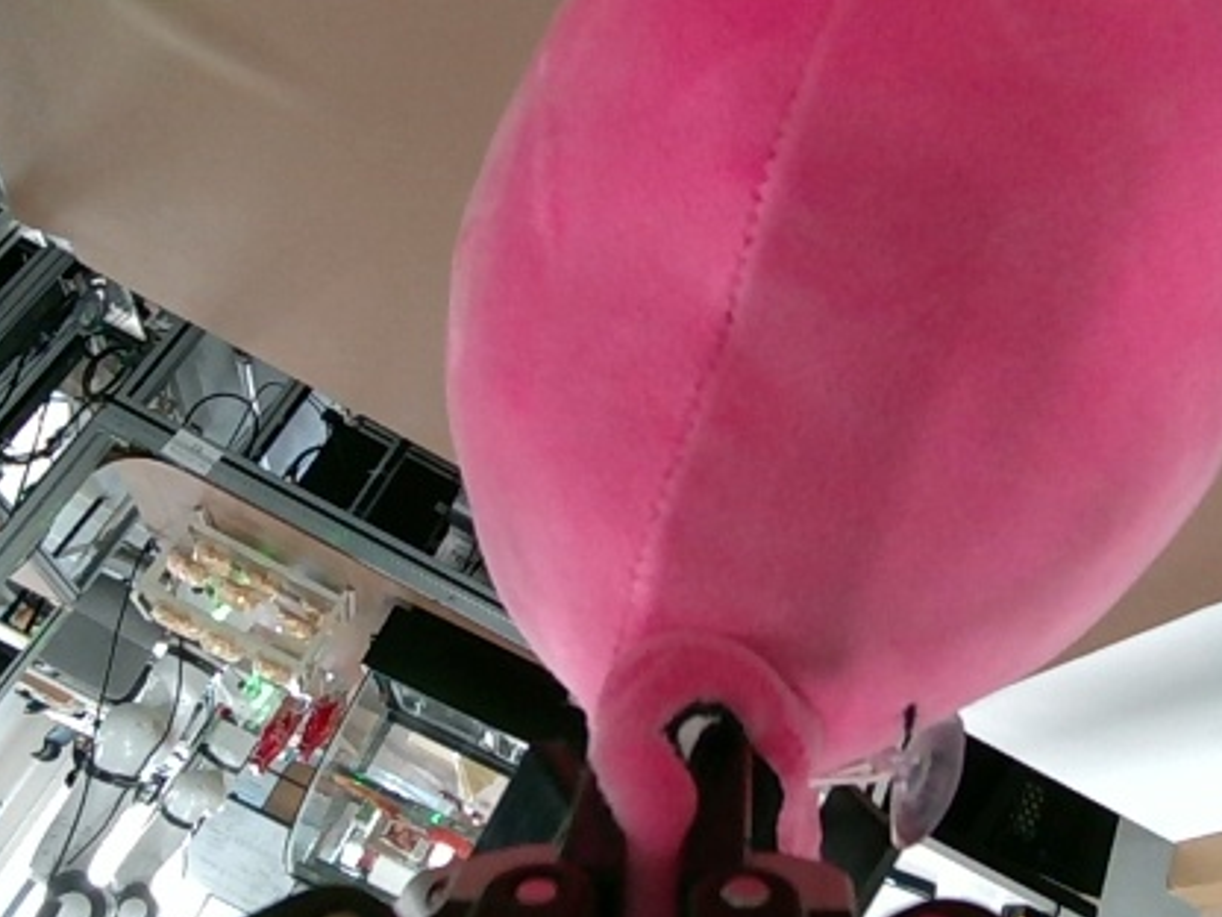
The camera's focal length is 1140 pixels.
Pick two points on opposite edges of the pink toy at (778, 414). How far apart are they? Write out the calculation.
True span ≈ 11.6 cm
Endpoints: (489, 165), (1056, 655)
Apparent span = sqrt((1056 - 489)^2 + (655 - 165)^2) = 749 px
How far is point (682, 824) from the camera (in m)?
0.131
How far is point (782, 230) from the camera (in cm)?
15.3
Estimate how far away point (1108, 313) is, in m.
0.158
